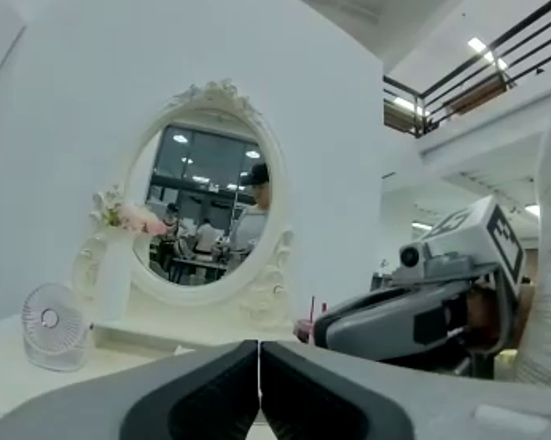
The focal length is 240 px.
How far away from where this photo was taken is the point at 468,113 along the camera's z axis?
2144mm

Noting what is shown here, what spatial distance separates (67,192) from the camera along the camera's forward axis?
58.7 cm

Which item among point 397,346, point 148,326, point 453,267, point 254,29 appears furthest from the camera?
point 254,29

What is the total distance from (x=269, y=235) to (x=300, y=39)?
0.795 m

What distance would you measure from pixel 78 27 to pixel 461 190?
4.581m

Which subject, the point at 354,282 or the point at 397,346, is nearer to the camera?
the point at 397,346

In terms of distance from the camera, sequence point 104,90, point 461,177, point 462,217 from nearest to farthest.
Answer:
point 462,217 < point 104,90 < point 461,177

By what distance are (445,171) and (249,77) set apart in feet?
9.614

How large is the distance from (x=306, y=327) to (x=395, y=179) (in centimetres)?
355.4

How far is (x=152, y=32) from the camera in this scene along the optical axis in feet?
2.259

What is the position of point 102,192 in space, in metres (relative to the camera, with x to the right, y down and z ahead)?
(-0.514, -0.086, 0.616)

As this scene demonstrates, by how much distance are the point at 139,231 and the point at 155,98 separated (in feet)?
1.435

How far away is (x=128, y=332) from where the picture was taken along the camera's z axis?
50.4 cm

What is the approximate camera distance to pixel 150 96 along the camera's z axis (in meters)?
0.671

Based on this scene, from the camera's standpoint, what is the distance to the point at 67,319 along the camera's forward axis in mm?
370

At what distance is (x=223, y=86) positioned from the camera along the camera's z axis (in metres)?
0.705

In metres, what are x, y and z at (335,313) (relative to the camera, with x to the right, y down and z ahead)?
(0.039, 0.060, 0.147)

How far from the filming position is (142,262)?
65.1 centimetres

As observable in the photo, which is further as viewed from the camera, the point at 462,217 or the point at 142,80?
the point at 142,80

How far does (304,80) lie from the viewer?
83.0cm

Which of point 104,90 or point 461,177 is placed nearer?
point 104,90

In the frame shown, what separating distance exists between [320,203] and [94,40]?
105.0cm

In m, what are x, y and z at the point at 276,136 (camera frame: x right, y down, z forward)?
(0.004, -0.277, 0.774)
